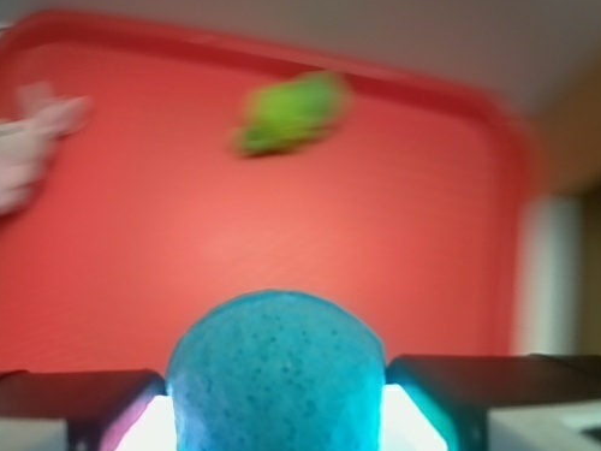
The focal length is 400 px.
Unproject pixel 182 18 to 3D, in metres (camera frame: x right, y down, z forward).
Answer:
(-0.086, -0.152, 0.286)

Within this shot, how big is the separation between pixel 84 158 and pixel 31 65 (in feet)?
0.290

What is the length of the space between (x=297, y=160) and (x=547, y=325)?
0.213 meters

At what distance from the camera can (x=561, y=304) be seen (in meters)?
0.291

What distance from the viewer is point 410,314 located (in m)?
0.268

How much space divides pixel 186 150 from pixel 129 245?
0.250 feet

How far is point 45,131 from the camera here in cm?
25.0

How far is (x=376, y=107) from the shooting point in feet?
0.994

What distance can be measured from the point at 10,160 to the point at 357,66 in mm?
250

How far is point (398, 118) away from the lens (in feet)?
0.997

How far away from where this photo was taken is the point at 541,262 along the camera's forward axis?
11.58 inches

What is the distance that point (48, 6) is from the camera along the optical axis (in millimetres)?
275

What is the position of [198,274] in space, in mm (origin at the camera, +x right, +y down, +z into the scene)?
(-65, 31, 251)

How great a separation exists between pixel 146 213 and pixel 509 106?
28.4 centimetres

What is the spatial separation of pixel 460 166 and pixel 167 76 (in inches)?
8.83

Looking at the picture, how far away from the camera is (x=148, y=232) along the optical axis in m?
0.253

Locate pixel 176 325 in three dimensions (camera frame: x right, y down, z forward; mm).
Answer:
(-78, 63, 241)

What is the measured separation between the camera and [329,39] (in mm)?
295
